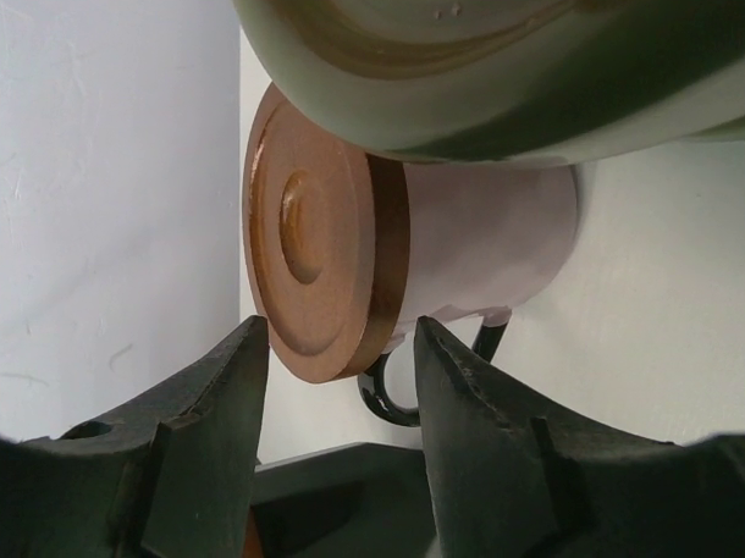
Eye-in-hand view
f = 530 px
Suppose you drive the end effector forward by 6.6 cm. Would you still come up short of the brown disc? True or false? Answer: False
